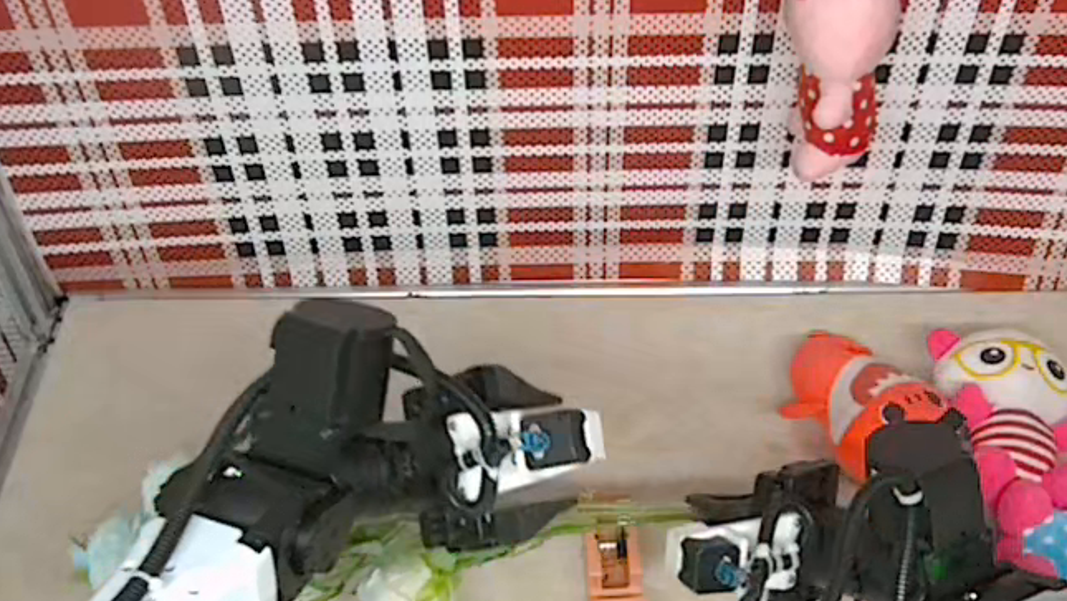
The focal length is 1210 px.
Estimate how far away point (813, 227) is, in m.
1.251
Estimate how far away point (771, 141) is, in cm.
116.3
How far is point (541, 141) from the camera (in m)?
1.157
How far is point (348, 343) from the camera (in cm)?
63.6
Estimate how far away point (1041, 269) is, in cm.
126.2
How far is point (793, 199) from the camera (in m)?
1.225
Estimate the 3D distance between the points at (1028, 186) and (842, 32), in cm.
36.1
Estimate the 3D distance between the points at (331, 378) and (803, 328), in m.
0.718
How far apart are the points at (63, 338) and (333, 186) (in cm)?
32.2
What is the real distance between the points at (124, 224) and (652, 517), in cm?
66.1
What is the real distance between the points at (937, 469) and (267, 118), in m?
0.715
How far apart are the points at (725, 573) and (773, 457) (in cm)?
37.0
